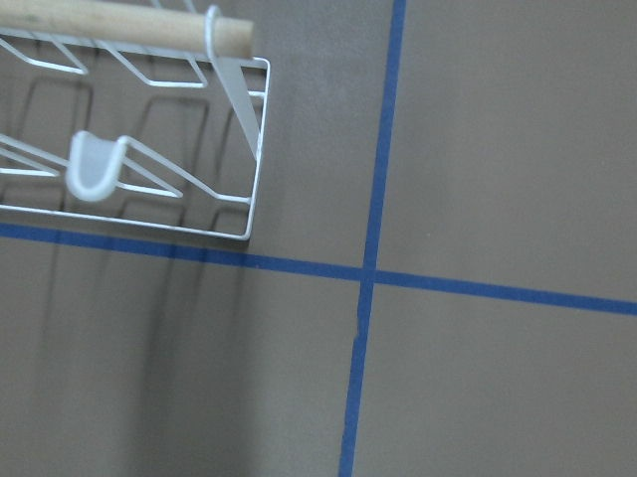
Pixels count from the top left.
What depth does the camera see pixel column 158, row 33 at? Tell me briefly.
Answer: In this image, the depth of pixel column 158, row 33 is roughly 16.5 cm.
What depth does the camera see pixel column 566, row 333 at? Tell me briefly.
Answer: In this image, the depth of pixel column 566, row 333 is roughly 34.3 cm.
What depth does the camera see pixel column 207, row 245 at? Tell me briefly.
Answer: In this image, the depth of pixel column 207, row 245 is roughly 33.4 cm.
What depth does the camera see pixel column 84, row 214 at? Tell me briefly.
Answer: In this image, the depth of pixel column 84, row 214 is roughly 33.1 cm.
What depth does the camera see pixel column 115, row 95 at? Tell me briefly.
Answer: In this image, the depth of pixel column 115, row 95 is roughly 33.9 cm.
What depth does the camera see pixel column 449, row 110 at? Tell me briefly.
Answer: In this image, the depth of pixel column 449, row 110 is roughly 35.1 cm.
